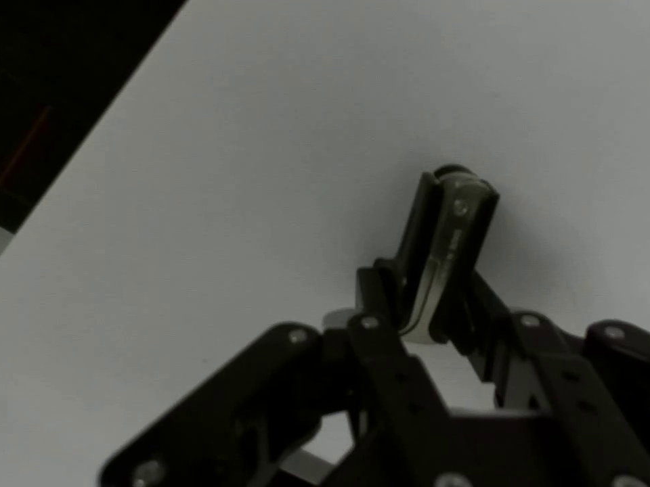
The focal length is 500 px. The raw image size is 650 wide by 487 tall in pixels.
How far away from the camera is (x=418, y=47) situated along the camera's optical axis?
126mm

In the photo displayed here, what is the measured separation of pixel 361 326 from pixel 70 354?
12.6cm

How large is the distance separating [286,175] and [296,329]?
49 mm

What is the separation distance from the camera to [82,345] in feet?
0.611

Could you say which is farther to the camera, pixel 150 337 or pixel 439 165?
pixel 150 337

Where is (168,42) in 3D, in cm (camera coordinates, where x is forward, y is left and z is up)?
(12.3, 3.9, 5.0)

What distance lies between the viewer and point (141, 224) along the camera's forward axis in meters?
0.155

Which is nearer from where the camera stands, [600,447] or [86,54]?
[600,447]

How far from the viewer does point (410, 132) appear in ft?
0.457

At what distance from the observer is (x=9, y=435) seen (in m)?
0.218

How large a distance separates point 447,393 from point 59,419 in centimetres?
16.6

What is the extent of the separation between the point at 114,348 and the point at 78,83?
88.8cm

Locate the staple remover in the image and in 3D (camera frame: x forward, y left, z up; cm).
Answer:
[449, 243], at (14.2, -3.5, 0.0)

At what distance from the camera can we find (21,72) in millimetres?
903

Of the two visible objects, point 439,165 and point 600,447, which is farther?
point 439,165

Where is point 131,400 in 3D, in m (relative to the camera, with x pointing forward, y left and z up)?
(0.206, 0.080, -0.065)

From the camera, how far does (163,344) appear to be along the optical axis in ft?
0.613

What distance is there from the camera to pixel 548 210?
0.157 metres
